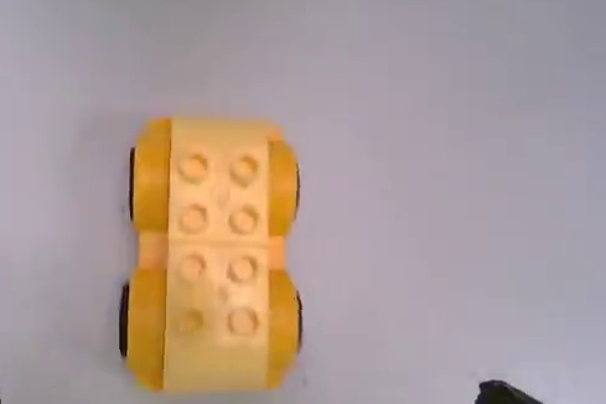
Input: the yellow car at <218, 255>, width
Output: 0.051 m.
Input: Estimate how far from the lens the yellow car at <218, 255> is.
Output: 0.152 m.
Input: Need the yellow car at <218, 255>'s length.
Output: 0.090 m.
